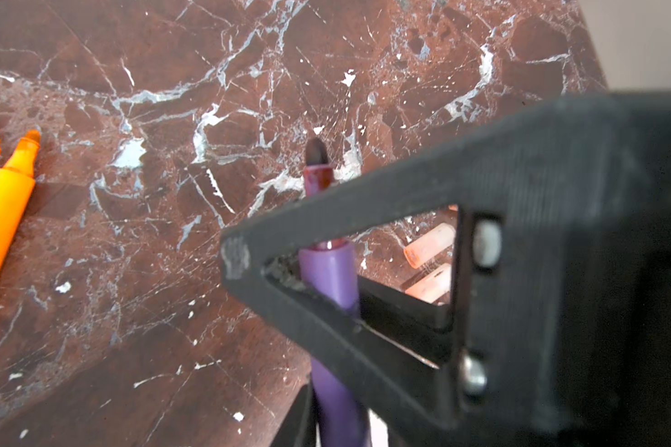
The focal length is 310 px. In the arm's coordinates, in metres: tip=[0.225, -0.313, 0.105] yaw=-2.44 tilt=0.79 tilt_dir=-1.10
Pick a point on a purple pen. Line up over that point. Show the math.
Purple pen: at (328, 270)
Where the gripper would land: (350, 403)
Error right in the picture: about -0.011 m
Error up in the picture: about 0.033 m
Picture right, in the arm's axes = (cos(yaw), sin(yaw)) = (cos(-2.44), sin(-2.44)) = (-0.764, -0.645)
Picture up, in the arm's axes = (-sin(yaw), cos(yaw)) = (0.645, -0.764)
Move = error right * picture right + error up * picture up = -0.011 * (-0.764, -0.645) + 0.033 * (0.645, -0.764) = (0.030, -0.018) m
New position = tip + move = (0.225, -0.313) + (0.030, -0.018) = (0.255, -0.331) m
Length of the move = sqrt(0.030^2 + (-0.018)^2) = 0.035 m
Lined up already (within 0.02 m)? 0.035 >= 0.02, so no
